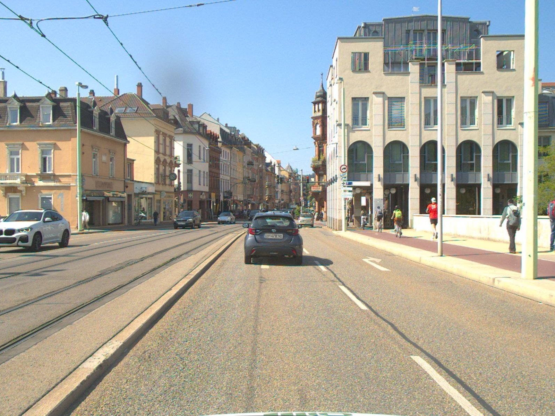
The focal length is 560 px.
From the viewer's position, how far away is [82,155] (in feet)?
156

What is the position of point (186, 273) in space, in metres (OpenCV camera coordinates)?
(-2.14, 1.45, 13.16)

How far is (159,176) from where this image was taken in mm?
67730

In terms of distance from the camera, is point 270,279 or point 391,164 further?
point 391,164

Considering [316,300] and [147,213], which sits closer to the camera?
[316,300]

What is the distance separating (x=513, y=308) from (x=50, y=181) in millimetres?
43969

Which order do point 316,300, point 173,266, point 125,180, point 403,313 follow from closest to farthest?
point 403,313, point 316,300, point 173,266, point 125,180

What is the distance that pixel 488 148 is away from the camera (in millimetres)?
44061

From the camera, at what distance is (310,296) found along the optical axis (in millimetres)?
10334

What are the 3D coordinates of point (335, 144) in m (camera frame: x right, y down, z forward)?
(4.90, -5.12, 47.36)

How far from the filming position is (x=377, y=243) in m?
25.0

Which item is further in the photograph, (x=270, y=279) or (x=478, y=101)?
(x=478, y=101)

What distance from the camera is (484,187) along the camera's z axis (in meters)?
44.1

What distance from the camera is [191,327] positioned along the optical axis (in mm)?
7501

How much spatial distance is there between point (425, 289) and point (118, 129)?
161 ft

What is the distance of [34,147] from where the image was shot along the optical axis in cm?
4681

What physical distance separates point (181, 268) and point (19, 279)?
3.85 metres

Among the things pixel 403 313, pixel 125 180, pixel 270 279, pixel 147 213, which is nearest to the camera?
pixel 403 313

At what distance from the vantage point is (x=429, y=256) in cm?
1783

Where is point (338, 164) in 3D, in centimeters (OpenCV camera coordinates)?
(486, -329, 4456)

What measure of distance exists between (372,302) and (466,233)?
64.8ft

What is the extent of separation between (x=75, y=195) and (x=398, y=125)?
2702cm

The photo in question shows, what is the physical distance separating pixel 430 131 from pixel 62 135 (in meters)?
30.1
